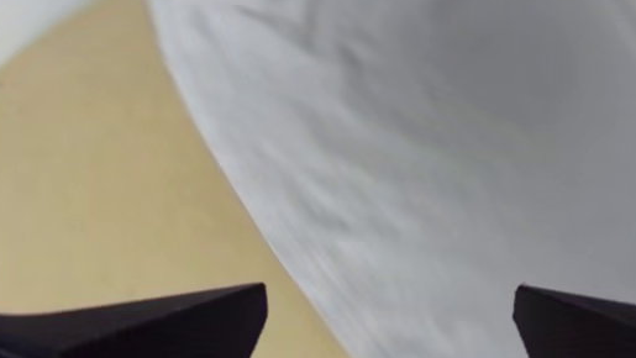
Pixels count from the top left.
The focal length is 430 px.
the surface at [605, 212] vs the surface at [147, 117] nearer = surface at [605, 212]
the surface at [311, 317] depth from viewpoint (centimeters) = 26
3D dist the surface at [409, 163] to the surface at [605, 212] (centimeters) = 15
